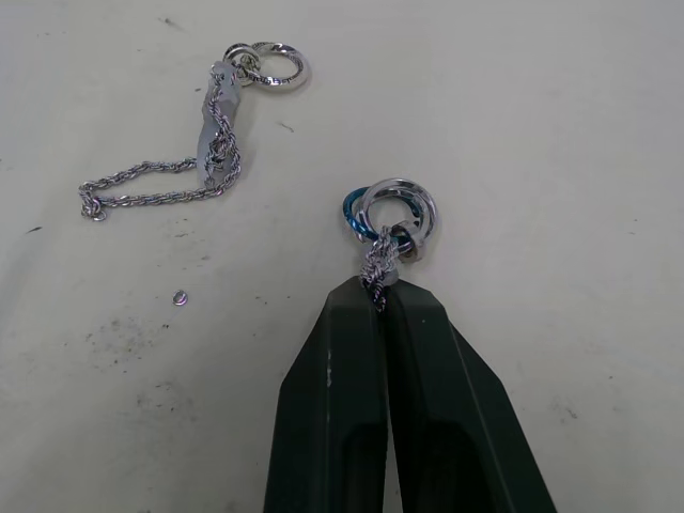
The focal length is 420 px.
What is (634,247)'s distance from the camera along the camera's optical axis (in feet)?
0.361

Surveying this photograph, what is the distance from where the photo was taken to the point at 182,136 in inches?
4.52

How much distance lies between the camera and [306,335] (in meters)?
0.096

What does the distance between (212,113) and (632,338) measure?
0.121 m

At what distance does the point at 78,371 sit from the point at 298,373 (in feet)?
0.177

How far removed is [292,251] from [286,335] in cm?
2.1

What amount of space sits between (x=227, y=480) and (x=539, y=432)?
0.219ft

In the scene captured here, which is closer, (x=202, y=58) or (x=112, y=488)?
(x=112, y=488)

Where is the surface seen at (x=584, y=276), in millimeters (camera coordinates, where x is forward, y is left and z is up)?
(106, -62, -5)

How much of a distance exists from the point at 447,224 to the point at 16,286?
0.105 m

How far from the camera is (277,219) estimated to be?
10.7cm

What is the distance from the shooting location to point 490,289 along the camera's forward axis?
0.103 meters

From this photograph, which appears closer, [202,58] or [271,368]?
[271,368]

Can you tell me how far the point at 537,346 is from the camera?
0.321ft

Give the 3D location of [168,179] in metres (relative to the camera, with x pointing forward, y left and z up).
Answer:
(0.109, 0.045, 0.020)

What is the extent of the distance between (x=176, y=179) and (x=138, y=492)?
72 millimetres

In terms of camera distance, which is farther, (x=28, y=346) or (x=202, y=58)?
(x=202, y=58)

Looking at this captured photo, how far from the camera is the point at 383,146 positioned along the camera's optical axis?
0.386 feet

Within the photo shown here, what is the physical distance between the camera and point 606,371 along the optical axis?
9.7cm

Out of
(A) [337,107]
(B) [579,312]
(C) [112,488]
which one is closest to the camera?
(C) [112,488]

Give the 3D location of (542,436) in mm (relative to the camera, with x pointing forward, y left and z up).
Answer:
(90, -44, -39)

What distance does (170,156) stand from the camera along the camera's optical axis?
112mm

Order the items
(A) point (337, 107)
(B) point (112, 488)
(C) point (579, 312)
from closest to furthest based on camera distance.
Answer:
1. (B) point (112, 488)
2. (C) point (579, 312)
3. (A) point (337, 107)
